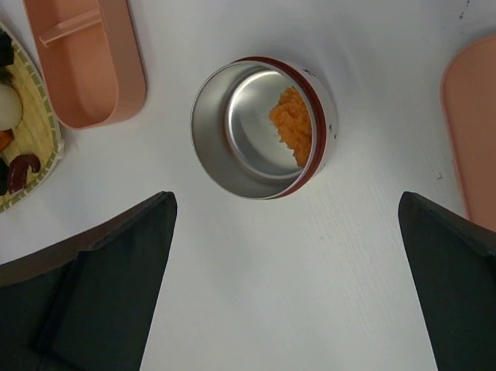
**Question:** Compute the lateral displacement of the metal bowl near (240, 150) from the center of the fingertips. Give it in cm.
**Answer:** left: 4.4 centimeters

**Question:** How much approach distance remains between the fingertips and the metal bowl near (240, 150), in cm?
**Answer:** 15.5 centimeters

